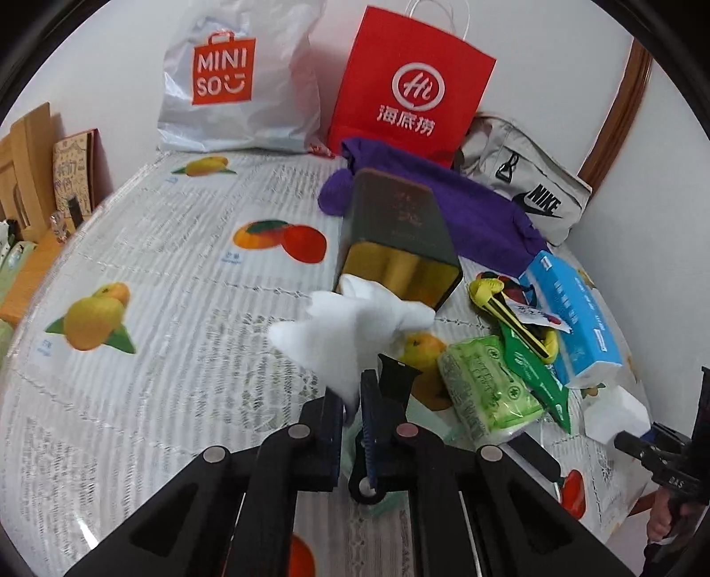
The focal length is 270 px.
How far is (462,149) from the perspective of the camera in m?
0.415

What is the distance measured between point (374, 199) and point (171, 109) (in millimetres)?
334

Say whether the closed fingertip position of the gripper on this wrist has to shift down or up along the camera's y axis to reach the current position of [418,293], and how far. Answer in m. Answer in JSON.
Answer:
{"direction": "up", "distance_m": 0.045}

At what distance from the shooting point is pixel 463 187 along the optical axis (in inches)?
16.68

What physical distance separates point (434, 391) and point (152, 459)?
0.592 feet

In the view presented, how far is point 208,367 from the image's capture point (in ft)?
0.472

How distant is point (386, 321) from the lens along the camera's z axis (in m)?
0.138

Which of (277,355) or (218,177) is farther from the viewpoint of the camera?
(218,177)

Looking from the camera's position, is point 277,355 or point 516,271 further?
point 516,271

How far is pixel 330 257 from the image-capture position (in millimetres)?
232

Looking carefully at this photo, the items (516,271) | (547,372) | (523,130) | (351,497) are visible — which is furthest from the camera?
(523,130)

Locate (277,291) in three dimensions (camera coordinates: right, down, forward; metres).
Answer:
(-0.054, -0.012, 0.194)

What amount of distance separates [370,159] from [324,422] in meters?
0.405

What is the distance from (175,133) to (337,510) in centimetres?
47.5

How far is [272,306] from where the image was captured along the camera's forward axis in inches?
7.28

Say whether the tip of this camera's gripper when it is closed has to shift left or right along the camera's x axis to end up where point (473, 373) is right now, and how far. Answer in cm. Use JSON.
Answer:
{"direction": "right", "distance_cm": 7.8}

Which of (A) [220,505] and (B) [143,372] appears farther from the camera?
(B) [143,372]

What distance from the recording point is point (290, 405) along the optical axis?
0.145 metres

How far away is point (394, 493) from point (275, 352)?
0.110 meters

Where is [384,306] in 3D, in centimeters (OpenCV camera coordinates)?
(1.8, -0.1, 13.9)

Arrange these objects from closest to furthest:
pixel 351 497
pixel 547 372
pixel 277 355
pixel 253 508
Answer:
pixel 253 508
pixel 351 497
pixel 277 355
pixel 547 372

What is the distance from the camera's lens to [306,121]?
32.9 cm

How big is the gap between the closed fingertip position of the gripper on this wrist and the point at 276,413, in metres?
0.048

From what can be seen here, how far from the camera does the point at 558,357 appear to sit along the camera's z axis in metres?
0.223

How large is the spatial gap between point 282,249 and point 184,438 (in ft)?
0.542

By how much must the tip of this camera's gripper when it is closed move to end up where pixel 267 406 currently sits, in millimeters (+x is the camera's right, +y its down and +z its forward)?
(-46, 20, 10)

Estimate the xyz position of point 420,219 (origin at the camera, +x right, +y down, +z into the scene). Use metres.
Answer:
(0.052, -0.066, 0.190)
